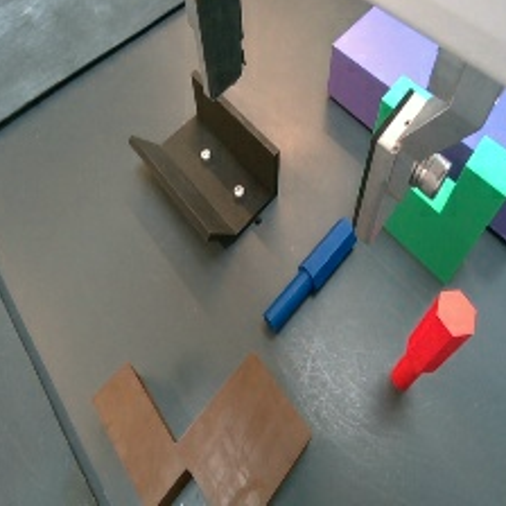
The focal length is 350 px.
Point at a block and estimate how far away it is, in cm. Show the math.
Location: (249, 437)
Endpoints: (112, 439), (306, 425)
Apparent size = sqrt((306 - 112)^2 + (439 - 425)^2) = 195 px
Actual size ≈ 12.9 cm
Depth = focal length * actual size / apparent size = 350 * 12.9 / 195 = 23.2 cm
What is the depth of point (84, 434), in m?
0.26
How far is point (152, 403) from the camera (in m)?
0.25
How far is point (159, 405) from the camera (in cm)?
26.9
